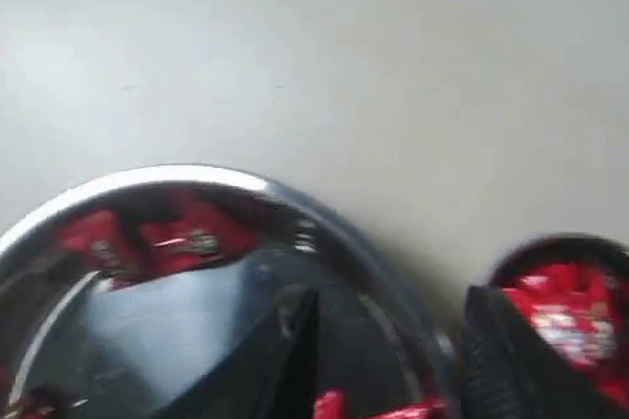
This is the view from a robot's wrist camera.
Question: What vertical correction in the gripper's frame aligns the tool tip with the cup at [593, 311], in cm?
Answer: 3.2 cm down

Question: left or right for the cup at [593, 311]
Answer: right

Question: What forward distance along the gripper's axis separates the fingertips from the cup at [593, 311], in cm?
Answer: 5.6 cm

